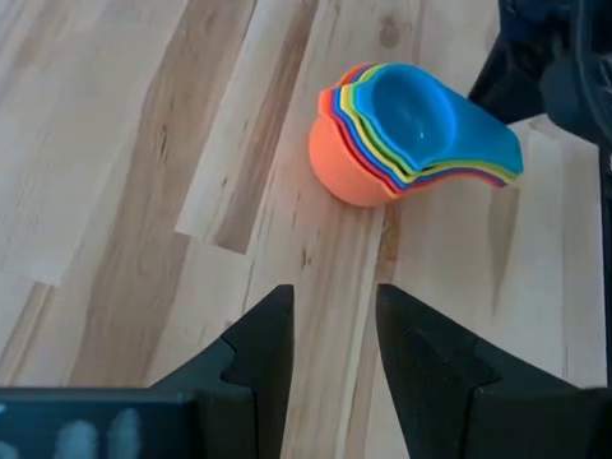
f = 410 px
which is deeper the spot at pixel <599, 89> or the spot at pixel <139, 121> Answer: the spot at pixel <139, 121>
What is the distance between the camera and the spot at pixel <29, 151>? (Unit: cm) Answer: 22.1 cm
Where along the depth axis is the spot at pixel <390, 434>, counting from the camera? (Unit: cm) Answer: 25.5 cm
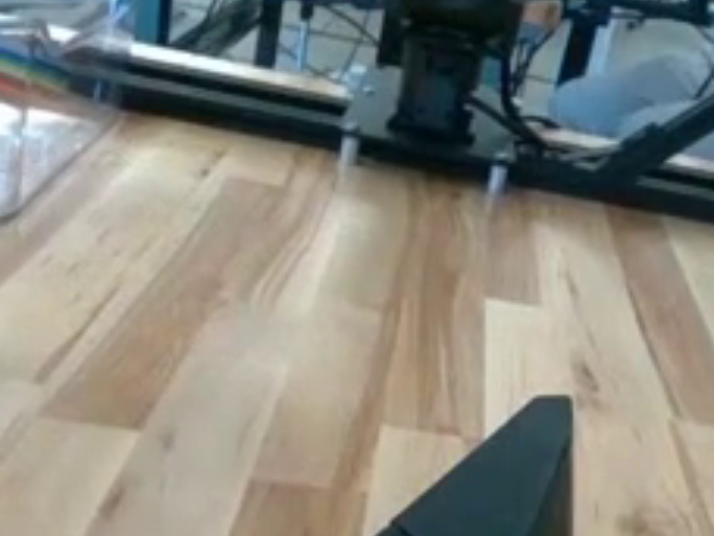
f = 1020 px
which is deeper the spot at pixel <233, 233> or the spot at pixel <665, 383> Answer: the spot at pixel <233, 233>
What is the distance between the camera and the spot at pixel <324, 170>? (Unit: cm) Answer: 71.4 cm
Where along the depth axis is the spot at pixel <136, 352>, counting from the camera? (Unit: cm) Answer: 46.6 cm
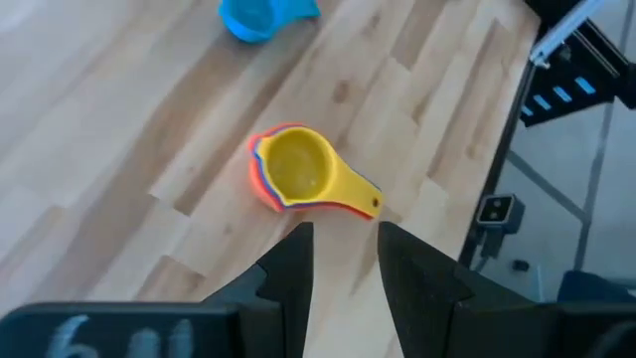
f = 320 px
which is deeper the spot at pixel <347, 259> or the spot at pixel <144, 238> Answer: the spot at pixel <347, 259>
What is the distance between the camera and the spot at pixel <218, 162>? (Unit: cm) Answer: 33.5 cm
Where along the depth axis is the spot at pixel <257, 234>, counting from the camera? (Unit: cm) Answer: 33.8 cm
